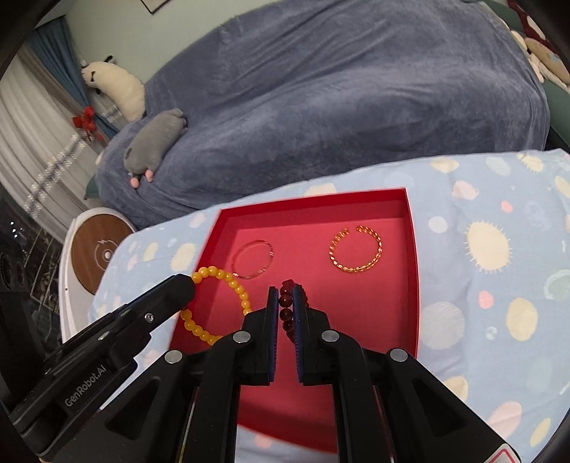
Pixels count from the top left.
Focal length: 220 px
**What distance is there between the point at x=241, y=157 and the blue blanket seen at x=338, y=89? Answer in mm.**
My estimate is 421 mm.

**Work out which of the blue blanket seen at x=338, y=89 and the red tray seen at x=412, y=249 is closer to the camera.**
The red tray sits closer.

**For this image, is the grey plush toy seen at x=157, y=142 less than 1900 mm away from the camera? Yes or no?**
Yes.

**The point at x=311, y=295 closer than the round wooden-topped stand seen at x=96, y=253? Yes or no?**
Yes.

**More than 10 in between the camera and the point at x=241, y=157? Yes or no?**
Yes.

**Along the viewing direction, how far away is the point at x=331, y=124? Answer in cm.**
Estimated at 61 cm.

